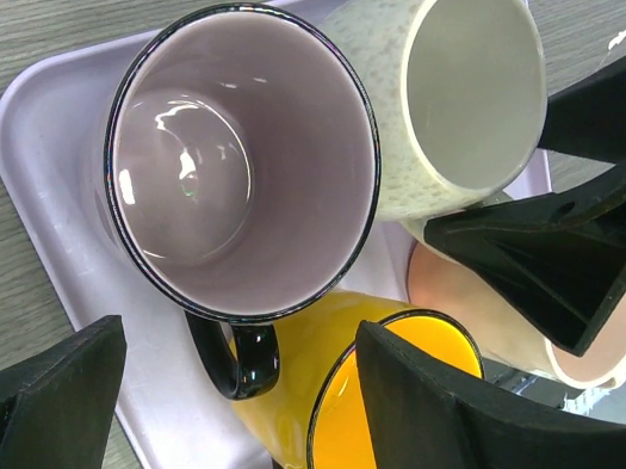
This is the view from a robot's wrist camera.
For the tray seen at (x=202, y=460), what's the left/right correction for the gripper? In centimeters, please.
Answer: left: 2 centimeters
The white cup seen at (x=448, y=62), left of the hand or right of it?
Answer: right
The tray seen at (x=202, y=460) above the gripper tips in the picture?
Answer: no
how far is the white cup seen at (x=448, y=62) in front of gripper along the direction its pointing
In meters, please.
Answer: 0.12 meters
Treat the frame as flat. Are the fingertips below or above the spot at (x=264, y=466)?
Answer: above
